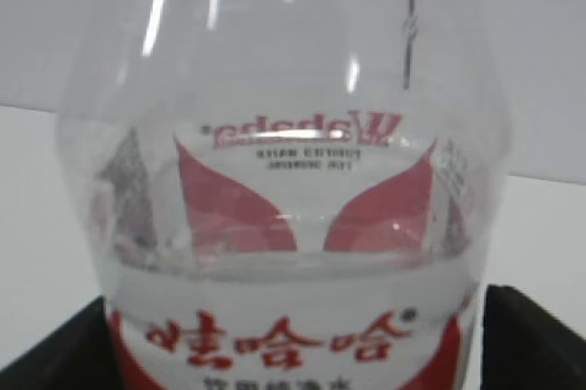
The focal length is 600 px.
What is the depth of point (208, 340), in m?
0.079
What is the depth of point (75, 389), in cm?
9.2
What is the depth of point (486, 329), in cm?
11.6
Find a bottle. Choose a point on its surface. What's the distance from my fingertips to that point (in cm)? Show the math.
Where the fingertips would meet: at (307, 329), depth: about 12.1 cm
Bottle: at (330, 342), depth: about 7.8 cm
Forward = object depth - fingertip depth = 7.8 - 12.1 = -4.3 cm
Right of the fingertips: about 0.3 cm
Down from the fingertips: about -0.7 cm
Straight-line distance = sqrt(forward^2 + right^2 + down^2) = sqrt((-4.3)^2 + 0.3^2 + (-0.7)^2) = 4.4 cm
